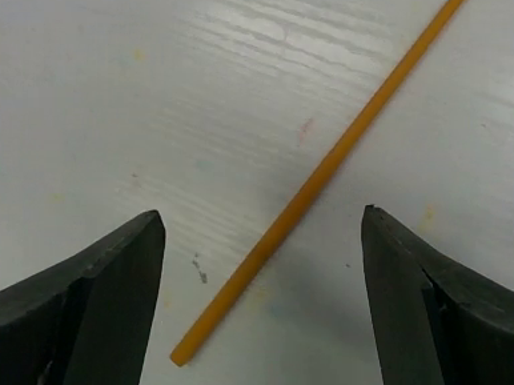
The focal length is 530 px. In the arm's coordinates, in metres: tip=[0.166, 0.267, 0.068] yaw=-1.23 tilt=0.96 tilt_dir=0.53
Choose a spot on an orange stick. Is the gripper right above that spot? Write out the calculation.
Orange stick: pixel (285, 223)
Where the gripper would land: (300, 213)
Offset right in the picture ≈ -0.006 m
Offset up in the picture ≈ -0.003 m
Picture right, in the arm's axes = (cos(yaw), sin(yaw)) = (cos(-1.23), sin(-1.23)) = (0.334, -0.942)
Picture up, in the arm's axes = (-sin(yaw), cos(yaw)) = (0.942, 0.334)
Move = offset right × picture right + offset up × picture up = -0.006 × (0.334, -0.942) + (-0.003) × (0.942, 0.334) = (-0.005, 0.005) m
Target = tip + move = (0.166, 0.267) + (-0.005, 0.005) = (0.161, 0.272) m
Distance to move = √((-0.005)² + 0.005²) = 0.007 m
Lined up (within 0.02 m)? 0.007 < 0.02, so yes
